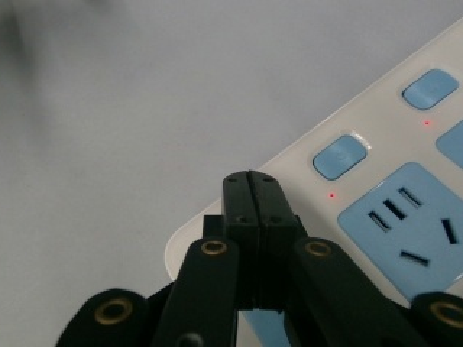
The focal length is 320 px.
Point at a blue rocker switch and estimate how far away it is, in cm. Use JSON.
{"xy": [342, 156], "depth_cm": 11.3}
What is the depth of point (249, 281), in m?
0.077
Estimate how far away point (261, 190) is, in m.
0.087
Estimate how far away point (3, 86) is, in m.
0.229
